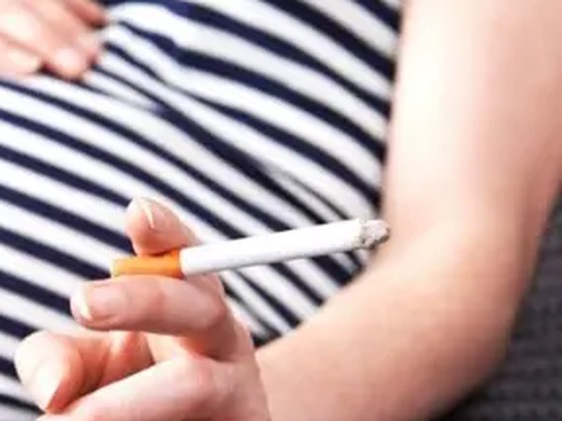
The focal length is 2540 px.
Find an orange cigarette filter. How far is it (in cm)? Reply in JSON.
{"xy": [149, 266], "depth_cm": 72.6}
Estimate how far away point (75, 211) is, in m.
1.01
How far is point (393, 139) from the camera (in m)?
1.02
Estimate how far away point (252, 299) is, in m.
0.99
